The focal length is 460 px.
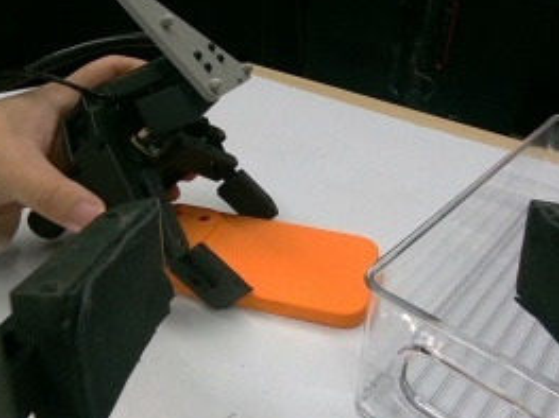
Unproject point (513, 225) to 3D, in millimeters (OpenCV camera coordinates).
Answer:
(169, 12, 325)

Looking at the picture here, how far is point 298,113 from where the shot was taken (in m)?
0.528

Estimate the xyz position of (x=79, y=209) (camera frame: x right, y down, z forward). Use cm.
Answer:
(-9.5, 0.0, 22.6)

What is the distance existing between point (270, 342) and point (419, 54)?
6.664 ft

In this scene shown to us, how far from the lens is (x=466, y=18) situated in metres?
1.866

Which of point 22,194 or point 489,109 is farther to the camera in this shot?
point 489,109

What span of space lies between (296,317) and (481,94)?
1846 millimetres

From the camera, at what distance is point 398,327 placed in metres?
0.164

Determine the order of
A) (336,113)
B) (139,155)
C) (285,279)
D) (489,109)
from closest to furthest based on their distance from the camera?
(139,155)
(285,279)
(336,113)
(489,109)

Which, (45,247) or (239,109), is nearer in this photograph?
(45,247)

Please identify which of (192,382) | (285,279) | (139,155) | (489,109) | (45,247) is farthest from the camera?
(489,109)

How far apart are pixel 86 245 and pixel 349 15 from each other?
173.7 cm

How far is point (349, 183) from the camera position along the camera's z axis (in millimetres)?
386

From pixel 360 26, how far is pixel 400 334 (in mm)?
1653

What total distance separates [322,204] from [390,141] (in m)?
0.150

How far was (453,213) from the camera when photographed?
21.7cm

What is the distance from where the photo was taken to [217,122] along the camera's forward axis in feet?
1.651

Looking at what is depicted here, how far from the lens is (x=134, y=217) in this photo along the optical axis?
0.278 feet

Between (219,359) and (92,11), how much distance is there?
1036mm

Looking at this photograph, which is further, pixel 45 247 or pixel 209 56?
pixel 45 247

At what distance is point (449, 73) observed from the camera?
2.044 metres

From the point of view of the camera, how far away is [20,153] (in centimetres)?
23.3

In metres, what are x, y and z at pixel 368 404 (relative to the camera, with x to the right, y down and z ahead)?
(0.038, 0.084, 0.198)
